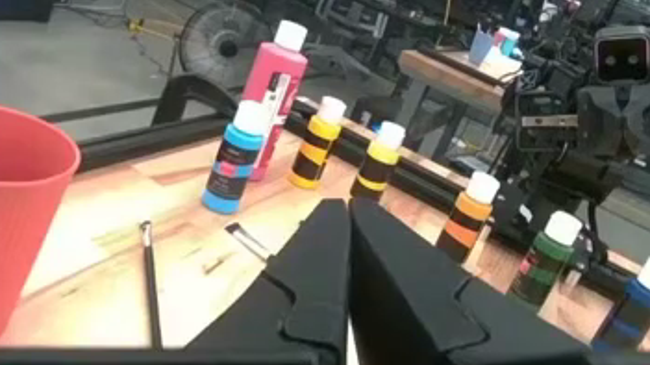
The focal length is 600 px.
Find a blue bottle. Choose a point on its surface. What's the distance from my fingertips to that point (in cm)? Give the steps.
Where the fingertips would meet: at (357, 218), depth ≈ 11.0 cm
Blue bottle: at (243, 143), depth ≈ 51.5 cm
Forward = object depth - fingertip depth = 51.5 - 11.0 = 40.5 cm
Right of the fingertips ≈ -6.0 cm
Down from the fingertips ≈ 0.7 cm
Distance = √(forward² + right² + down²) = √(40.5² + (-6.0)² + 0.7²) = 40.9 cm
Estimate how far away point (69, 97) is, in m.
2.781
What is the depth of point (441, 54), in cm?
221.7
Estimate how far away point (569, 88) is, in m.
0.594
